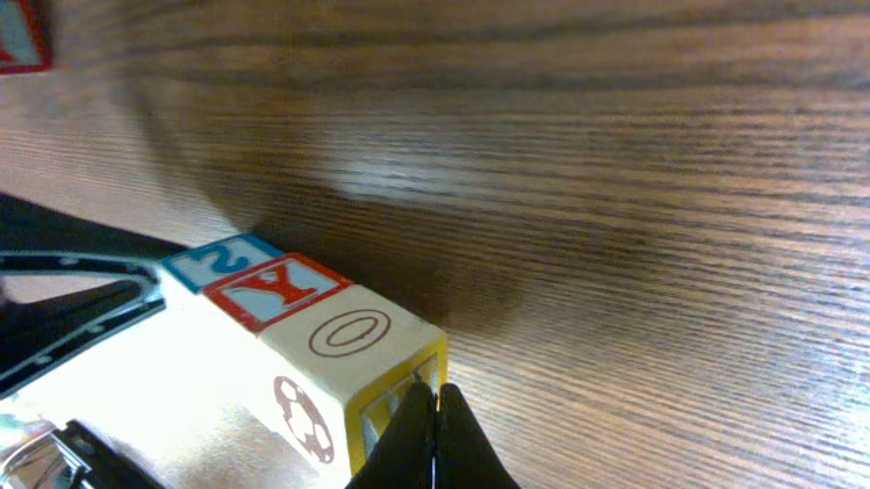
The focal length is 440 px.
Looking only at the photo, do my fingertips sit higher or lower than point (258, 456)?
higher
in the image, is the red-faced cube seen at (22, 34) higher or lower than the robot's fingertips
higher
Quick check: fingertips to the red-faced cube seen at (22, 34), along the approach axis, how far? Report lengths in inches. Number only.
5
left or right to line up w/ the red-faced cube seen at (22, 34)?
left
